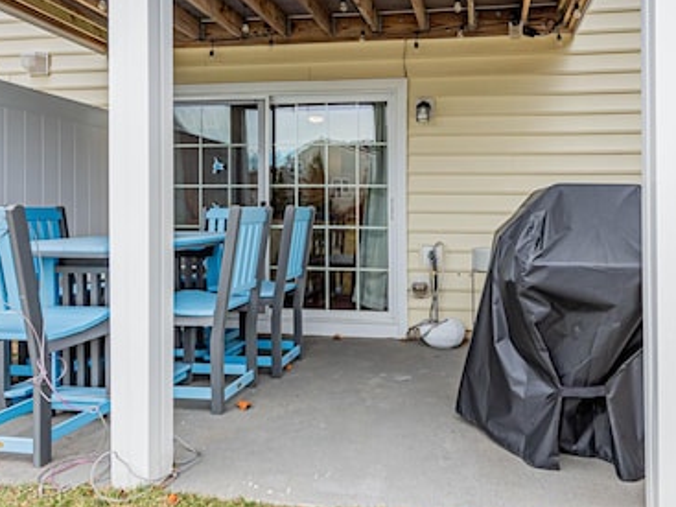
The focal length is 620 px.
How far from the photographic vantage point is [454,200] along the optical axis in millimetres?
5588

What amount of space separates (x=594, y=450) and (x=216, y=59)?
15.3 ft

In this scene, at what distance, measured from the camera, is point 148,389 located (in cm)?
237

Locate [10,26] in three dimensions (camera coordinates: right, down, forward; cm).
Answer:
(-336, -232, 612)

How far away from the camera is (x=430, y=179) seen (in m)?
5.62

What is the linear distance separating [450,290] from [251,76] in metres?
2.70

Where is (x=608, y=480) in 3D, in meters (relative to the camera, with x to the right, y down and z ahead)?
(1.08, 0.91, 2.60)

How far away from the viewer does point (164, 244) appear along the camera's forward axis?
249 centimetres

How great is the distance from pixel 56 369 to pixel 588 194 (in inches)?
117

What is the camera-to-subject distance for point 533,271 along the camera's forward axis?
273cm

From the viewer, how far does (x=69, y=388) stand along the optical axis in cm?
336

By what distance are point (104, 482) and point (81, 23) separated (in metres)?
4.48

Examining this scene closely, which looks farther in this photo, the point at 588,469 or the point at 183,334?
the point at 183,334

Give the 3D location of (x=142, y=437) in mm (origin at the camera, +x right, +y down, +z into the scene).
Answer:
(-756, 710, 2378)

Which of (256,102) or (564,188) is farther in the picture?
(256,102)

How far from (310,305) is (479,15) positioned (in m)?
2.96

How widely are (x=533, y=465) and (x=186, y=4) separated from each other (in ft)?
14.2

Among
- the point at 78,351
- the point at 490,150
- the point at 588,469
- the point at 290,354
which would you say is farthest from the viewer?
the point at 490,150

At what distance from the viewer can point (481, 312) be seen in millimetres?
3122

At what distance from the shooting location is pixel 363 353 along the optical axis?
16.3ft

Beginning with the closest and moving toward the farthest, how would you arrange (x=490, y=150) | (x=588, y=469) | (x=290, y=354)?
(x=588, y=469) < (x=290, y=354) < (x=490, y=150)

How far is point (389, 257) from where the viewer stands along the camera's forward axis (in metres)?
5.69

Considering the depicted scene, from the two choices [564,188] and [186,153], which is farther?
[186,153]
